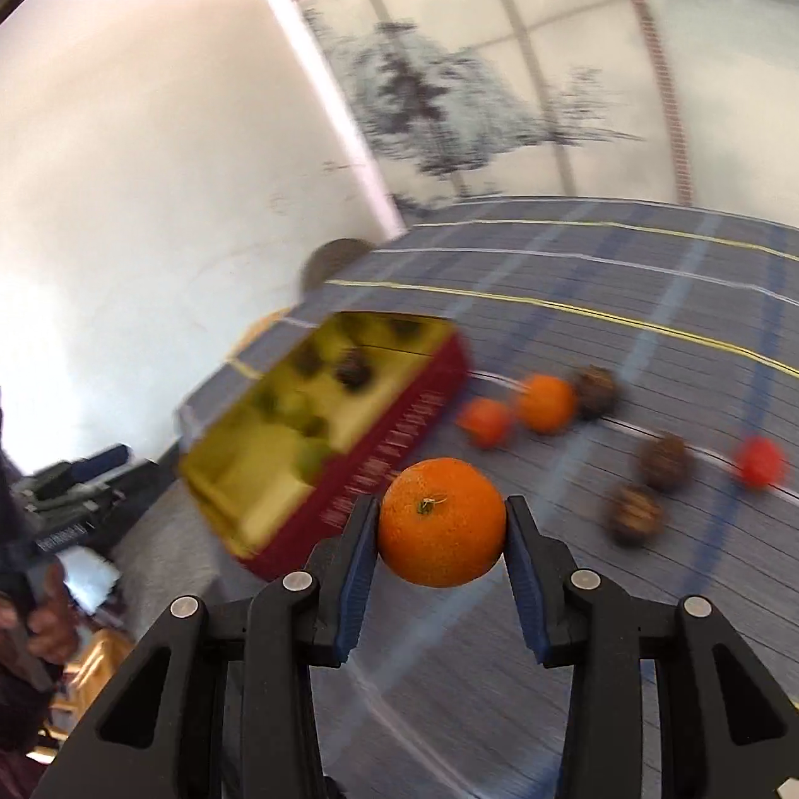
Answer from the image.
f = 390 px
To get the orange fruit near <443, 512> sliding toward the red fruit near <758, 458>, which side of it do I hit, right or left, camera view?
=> left
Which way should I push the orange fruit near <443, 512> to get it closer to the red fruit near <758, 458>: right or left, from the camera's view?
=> right
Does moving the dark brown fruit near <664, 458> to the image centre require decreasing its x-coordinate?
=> yes
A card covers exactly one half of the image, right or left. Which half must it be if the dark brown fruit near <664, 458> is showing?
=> left
